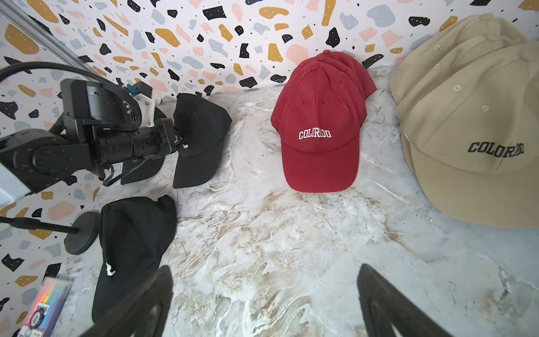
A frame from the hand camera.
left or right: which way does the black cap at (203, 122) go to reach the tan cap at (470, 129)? right
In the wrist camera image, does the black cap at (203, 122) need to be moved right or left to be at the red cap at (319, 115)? right
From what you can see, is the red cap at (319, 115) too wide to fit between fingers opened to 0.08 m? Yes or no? yes
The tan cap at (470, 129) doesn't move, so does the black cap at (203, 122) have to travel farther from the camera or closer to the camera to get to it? closer
